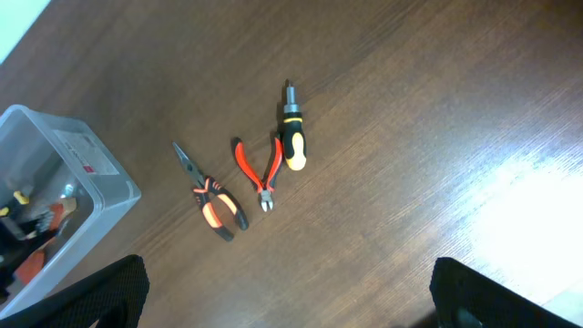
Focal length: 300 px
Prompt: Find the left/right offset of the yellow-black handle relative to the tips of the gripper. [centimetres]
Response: 0.5 cm to the right

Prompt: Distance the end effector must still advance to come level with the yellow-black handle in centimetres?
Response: 29.1 cm

